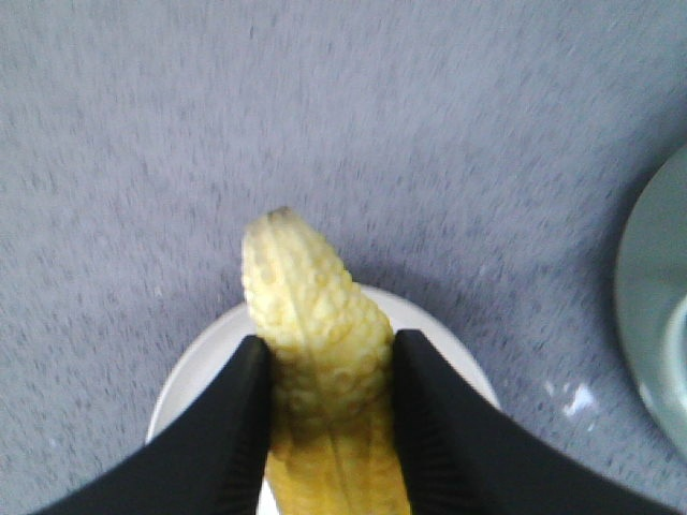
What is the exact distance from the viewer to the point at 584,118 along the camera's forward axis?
35.0cm

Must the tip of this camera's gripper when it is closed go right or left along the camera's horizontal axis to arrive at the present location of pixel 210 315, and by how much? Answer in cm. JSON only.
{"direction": "left", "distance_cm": 7.1}

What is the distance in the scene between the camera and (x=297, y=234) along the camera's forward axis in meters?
0.116

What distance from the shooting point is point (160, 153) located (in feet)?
1.157

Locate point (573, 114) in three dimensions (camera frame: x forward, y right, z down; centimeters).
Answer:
(35.1, 16.1, -7.9)

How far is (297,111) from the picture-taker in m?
0.358

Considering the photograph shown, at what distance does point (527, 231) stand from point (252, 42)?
0.735 ft

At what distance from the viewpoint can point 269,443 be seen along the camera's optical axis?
75 mm

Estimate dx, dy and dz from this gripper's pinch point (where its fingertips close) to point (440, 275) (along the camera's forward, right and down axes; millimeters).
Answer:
(208, 69, -5)

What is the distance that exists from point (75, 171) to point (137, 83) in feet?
0.239

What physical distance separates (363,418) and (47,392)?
29.3 cm

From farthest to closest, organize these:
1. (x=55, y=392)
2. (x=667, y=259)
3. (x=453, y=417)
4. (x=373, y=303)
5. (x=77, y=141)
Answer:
(x=77, y=141) > (x=55, y=392) > (x=667, y=259) > (x=373, y=303) > (x=453, y=417)

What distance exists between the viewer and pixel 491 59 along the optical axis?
14.32 inches

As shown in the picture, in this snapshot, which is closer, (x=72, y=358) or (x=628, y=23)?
(x=72, y=358)

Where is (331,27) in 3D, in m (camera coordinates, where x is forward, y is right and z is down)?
(0.374, 0.002, -0.145)

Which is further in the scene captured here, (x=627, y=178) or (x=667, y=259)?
(x=627, y=178)

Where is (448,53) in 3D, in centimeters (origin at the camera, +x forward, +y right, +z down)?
(36.6, 8.2, -12.5)

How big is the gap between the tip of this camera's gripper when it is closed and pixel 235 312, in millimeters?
191

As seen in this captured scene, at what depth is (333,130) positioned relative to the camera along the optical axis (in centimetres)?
35.4

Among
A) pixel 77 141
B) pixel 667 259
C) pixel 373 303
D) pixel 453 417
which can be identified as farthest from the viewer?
pixel 77 141

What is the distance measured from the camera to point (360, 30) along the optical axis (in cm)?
37.2

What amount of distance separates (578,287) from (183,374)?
23.8 centimetres

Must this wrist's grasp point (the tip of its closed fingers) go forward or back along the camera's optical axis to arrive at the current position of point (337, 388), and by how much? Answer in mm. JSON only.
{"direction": "back", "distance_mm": 19}

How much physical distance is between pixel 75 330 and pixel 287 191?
0.155 m

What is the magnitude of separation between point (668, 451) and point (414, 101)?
25.7 centimetres

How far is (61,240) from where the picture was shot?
341 millimetres

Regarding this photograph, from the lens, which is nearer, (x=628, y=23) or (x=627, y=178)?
(x=627, y=178)
